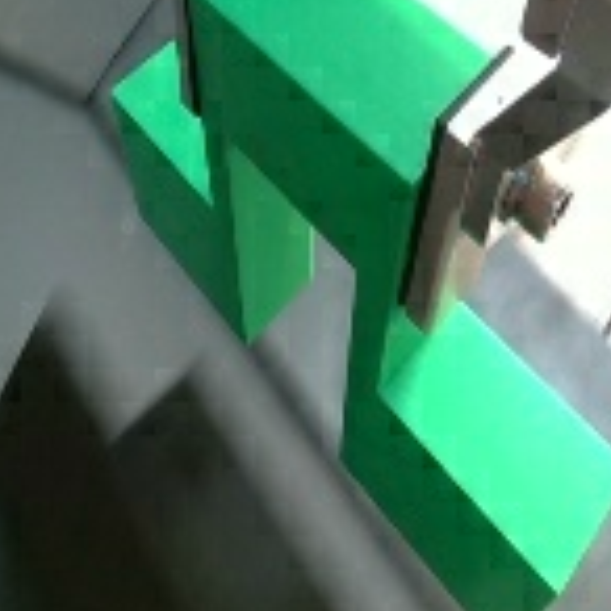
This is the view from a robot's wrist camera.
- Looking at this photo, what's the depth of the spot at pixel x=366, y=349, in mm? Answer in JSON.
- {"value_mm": 154}
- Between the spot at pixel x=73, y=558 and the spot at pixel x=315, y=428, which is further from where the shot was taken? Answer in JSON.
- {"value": "spot at pixel x=315, y=428"}
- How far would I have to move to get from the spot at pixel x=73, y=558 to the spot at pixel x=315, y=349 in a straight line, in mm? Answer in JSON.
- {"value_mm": 261}
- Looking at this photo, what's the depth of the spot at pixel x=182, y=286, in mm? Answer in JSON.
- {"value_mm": 416}
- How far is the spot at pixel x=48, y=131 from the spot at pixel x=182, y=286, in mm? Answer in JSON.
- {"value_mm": 121}
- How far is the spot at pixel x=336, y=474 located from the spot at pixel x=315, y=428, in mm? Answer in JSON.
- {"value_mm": 25}
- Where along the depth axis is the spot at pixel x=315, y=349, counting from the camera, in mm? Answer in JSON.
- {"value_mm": 426}
